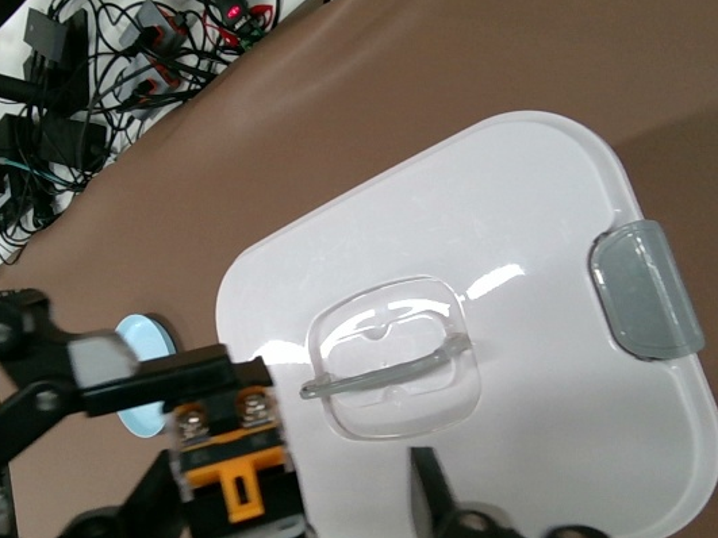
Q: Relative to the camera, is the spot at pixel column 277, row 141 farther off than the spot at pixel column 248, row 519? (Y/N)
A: Y
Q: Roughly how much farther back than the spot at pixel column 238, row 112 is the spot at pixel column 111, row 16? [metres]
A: 0.19
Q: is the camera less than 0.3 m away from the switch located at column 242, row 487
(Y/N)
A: Y
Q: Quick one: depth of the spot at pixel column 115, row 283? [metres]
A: 0.83
